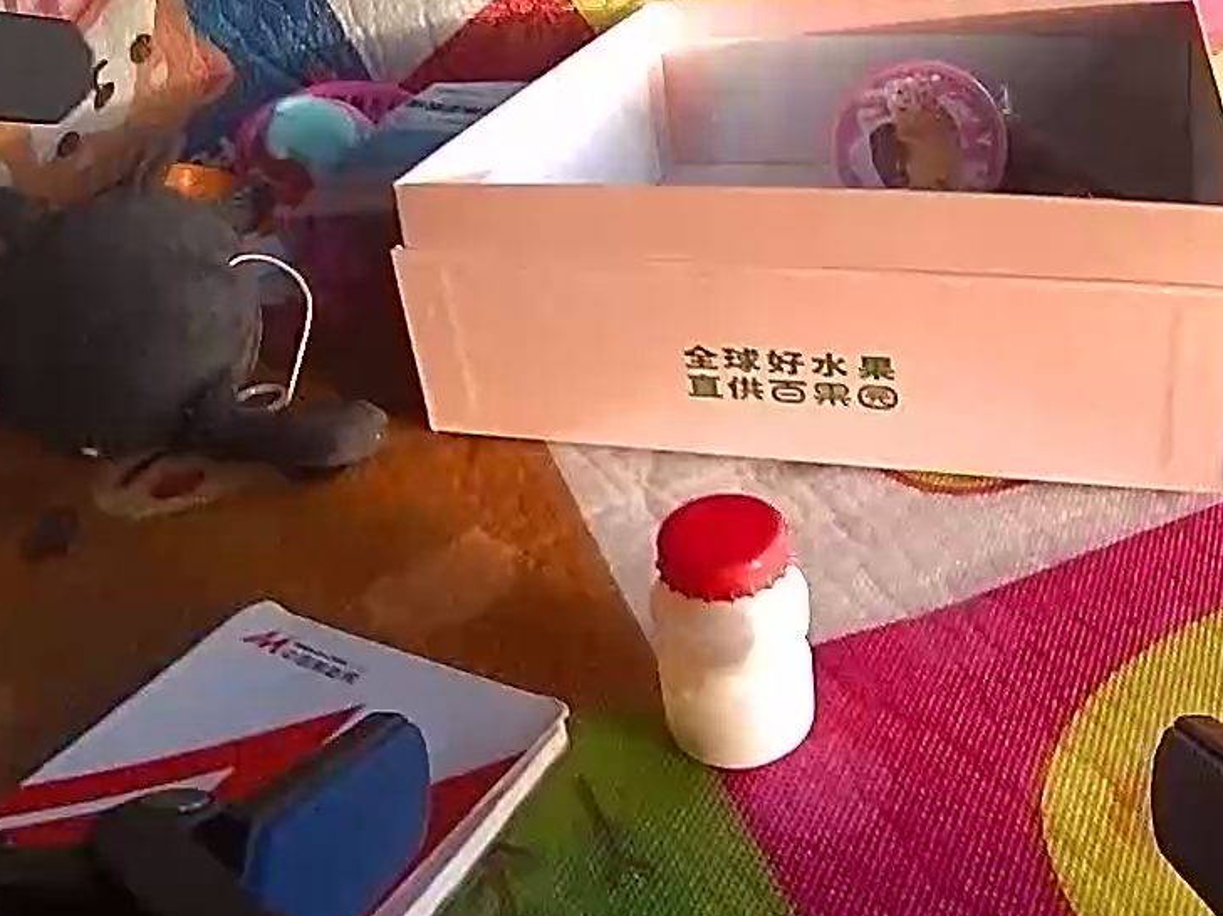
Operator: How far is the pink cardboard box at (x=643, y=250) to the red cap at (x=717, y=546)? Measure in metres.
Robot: Best guess: 0.100 m.
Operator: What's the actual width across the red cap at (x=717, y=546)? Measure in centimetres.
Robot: Somewhere near 2.1 cm.
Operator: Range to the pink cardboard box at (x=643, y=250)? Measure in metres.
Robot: About 0.276 m.
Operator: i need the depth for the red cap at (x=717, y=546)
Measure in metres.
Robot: The red cap at (x=717, y=546) sits about 0.198 m away.
